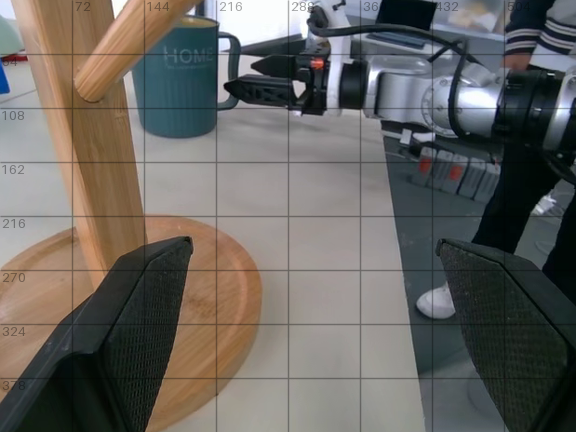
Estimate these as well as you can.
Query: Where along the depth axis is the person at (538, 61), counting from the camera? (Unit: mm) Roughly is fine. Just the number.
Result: 792
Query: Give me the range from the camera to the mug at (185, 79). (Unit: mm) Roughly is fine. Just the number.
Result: 335
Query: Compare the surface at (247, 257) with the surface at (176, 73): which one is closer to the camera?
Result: surface at (247, 257)
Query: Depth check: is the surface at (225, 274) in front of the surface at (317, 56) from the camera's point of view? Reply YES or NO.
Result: YES
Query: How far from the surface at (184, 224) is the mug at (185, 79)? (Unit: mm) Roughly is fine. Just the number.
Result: 175
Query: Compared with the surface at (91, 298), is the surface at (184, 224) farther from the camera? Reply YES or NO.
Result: YES
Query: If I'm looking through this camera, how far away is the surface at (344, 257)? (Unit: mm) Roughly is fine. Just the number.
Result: 246
